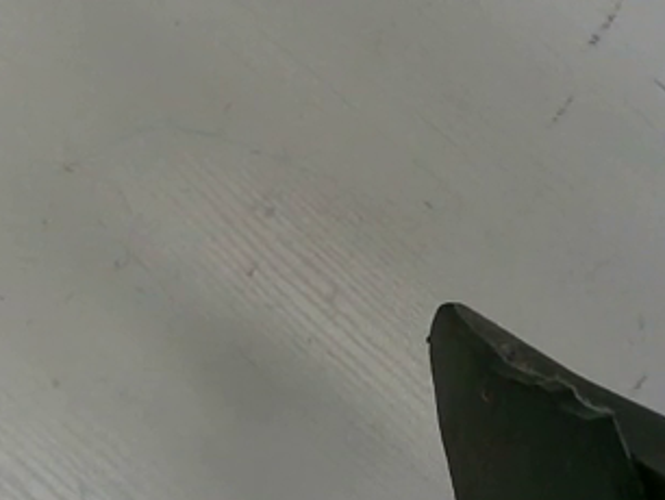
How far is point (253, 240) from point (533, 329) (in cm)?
10.4

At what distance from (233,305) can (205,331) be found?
14 mm

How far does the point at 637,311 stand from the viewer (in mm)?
316

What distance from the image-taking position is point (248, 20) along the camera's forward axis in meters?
0.316

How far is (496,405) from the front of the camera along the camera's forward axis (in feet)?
0.386

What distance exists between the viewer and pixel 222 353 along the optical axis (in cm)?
30.2

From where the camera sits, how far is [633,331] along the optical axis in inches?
12.40

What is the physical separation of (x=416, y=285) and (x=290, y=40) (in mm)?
102

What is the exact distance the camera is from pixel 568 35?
32.5cm

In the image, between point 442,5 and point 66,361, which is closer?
point 66,361

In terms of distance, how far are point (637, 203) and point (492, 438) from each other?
0.223 m

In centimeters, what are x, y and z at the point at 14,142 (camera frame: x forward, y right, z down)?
(30.3, -11.8, -4.0)

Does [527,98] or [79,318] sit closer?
[79,318]

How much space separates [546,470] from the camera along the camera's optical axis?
100 millimetres

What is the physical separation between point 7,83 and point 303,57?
0.111 m

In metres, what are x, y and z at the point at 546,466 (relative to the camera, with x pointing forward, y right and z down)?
(0.100, 0.024, 0.024)

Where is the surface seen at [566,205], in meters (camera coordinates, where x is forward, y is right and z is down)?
(0.318, 0.084, -0.016)

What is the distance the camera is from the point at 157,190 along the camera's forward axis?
306mm

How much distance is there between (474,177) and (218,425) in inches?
5.05

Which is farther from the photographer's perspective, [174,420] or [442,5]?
[442,5]

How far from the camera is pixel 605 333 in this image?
0.314 metres
